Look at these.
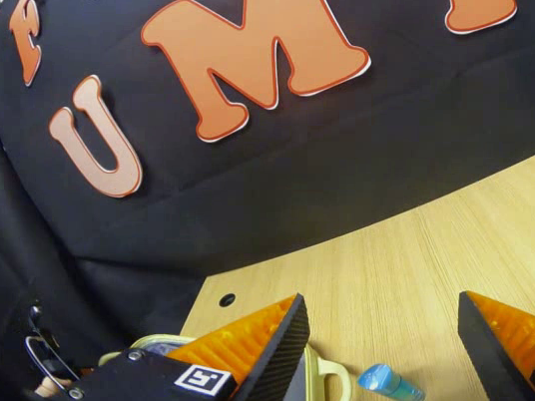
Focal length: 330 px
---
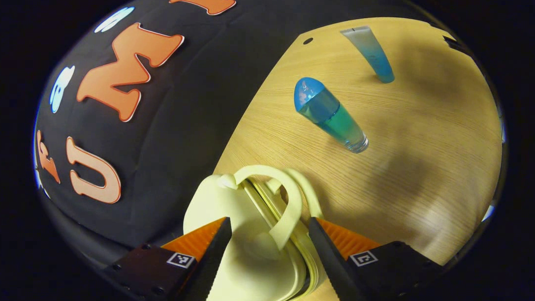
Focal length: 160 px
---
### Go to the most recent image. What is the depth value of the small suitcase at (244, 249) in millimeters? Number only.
128

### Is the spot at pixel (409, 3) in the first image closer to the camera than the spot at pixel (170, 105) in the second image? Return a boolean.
true

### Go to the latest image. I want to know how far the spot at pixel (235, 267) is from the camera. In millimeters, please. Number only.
113

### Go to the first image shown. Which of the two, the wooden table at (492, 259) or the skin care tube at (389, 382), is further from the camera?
wooden table

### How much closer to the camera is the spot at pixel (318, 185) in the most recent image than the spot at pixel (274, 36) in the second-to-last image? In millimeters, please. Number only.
202

